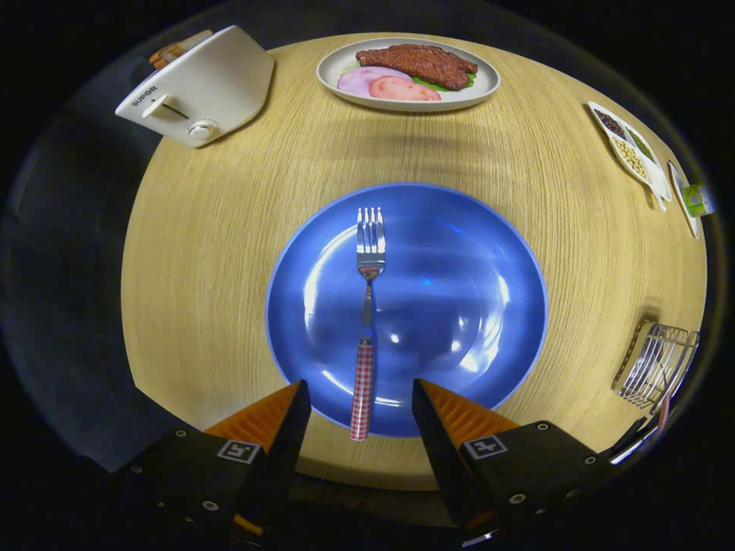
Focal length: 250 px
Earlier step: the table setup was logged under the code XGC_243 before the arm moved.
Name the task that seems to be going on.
Picking up or placing a fork
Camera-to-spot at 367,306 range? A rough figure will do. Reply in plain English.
7 in.
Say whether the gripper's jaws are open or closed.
The gripper's jaws are open.
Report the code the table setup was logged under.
The table setup was logged under the code XGC_243.
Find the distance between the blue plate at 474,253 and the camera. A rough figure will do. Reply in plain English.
The depth is 7 in.
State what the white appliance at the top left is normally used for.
Toasting bread
